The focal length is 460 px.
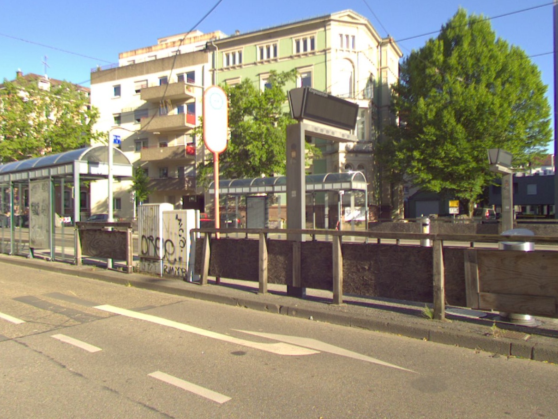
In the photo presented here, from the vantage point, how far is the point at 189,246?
8681 mm

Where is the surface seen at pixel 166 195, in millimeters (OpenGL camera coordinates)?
(-10487, 1241, -42626)

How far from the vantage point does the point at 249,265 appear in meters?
7.64

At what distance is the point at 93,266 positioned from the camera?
1128 cm

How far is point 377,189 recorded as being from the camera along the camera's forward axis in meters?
40.5

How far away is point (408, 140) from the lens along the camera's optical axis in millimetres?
31015

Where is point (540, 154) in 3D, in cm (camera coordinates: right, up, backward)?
(1863, 386, -3342)

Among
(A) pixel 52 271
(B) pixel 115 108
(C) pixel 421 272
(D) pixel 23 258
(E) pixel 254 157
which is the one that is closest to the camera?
(C) pixel 421 272

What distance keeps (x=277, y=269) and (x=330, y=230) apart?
122cm

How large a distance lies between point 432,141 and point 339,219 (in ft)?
42.8

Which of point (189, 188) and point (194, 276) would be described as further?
point (189, 188)

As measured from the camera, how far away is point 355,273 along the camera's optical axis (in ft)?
21.0

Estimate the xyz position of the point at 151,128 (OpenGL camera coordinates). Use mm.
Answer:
(-11645, 7216, -41525)

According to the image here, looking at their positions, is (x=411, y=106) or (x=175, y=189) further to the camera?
(x=175, y=189)

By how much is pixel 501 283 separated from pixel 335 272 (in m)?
2.12

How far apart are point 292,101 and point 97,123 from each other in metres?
44.2

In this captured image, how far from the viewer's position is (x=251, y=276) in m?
7.55

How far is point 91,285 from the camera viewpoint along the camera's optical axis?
9.15m

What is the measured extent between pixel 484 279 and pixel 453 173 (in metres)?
27.9

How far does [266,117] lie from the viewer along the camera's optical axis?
108 feet

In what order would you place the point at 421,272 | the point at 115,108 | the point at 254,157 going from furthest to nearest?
the point at 115,108, the point at 254,157, the point at 421,272

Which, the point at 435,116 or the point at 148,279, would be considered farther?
the point at 435,116

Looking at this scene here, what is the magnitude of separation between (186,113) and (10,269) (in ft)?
104
